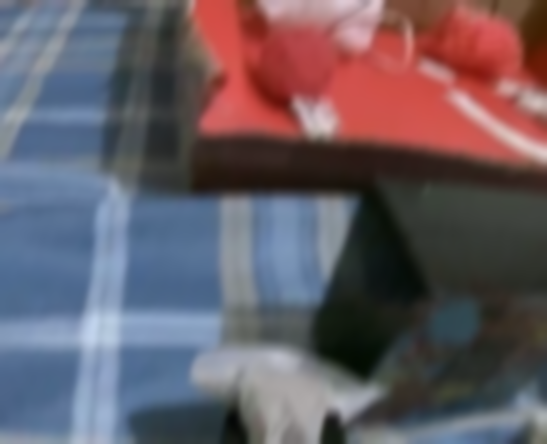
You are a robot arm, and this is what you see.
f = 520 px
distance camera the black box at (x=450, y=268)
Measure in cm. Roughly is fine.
11
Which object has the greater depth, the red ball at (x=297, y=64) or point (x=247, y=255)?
red ball at (x=297, y=64)
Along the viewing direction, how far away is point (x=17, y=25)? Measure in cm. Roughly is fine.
35
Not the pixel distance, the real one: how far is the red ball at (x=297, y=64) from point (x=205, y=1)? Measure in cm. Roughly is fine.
10
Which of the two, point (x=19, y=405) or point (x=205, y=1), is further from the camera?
point (x=205, y=1)
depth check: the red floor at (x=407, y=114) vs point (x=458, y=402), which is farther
red floor at (x=407, y=114)
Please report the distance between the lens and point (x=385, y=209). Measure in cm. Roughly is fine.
13
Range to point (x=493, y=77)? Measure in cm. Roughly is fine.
40
